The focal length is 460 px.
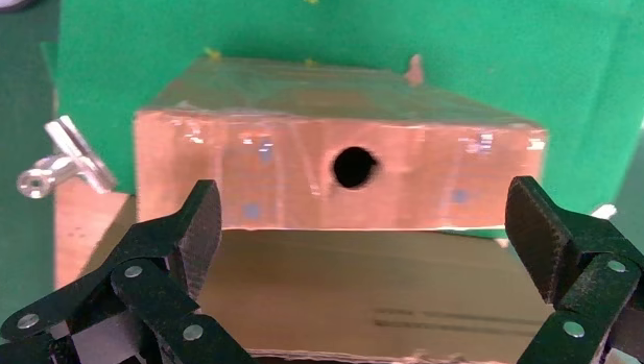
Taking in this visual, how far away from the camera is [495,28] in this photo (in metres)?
0.395

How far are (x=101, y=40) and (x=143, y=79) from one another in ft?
0.146

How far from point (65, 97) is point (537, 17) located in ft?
1.371

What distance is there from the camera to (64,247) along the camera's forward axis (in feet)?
1.411

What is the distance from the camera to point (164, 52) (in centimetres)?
38.3

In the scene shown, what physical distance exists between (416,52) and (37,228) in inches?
15.13

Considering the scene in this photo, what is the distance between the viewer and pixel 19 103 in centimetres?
39.3

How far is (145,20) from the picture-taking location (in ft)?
1.226

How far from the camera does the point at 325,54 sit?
392 millimetres

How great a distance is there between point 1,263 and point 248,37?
0.318 m

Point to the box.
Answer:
(287, 171)

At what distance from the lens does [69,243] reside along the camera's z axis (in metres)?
0.429

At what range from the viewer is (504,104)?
41.8 centimetres

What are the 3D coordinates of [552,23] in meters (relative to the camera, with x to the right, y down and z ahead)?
(0.208, -0.143, 0.397)

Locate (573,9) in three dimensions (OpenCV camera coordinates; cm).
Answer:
(22.6, -15.5, 39.4)
